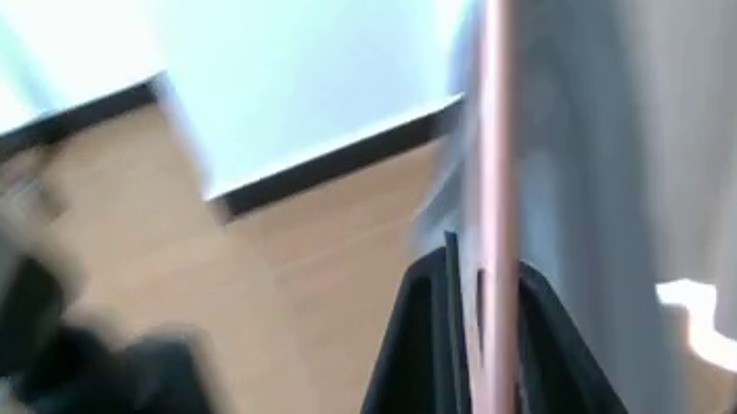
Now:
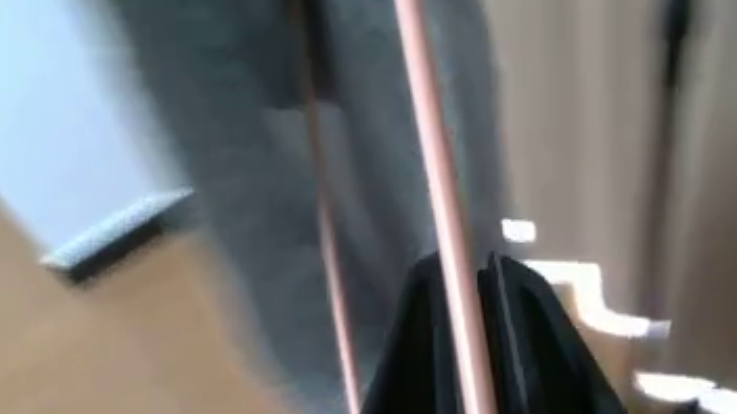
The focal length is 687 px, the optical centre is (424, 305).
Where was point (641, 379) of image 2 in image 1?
out of view
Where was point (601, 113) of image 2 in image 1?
out of view
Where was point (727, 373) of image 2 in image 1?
out of view
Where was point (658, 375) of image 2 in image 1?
out of view
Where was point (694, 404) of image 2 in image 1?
out of view
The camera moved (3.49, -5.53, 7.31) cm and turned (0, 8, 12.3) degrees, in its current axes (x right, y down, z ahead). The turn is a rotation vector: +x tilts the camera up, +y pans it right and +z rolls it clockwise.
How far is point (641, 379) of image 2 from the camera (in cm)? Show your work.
In image 1: out of view, so can't triangulate
Depth by eye ≈ 123.4 cm
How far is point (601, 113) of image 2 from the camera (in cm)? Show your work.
In image 1: out of view, so can't triangulate
Depth by eye ≈ 83.3 cm
